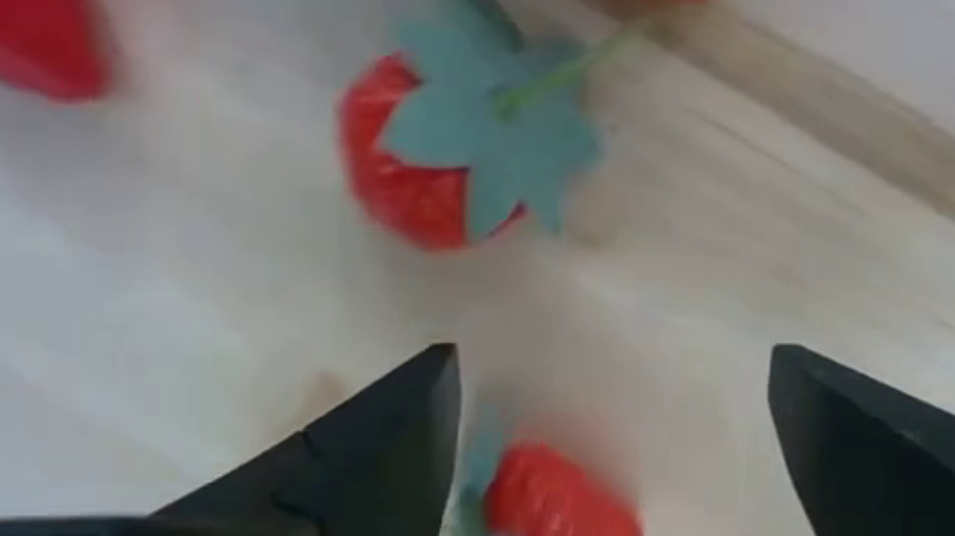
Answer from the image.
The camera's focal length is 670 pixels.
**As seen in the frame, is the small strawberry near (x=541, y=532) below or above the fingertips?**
below

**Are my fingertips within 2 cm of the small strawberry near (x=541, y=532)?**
nope

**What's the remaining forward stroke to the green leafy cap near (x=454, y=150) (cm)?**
around 0.6 cm

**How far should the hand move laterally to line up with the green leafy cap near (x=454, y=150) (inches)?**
1.1 in to the left

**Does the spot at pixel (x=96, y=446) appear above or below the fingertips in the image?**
below

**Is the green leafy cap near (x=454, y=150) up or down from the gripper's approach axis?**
up

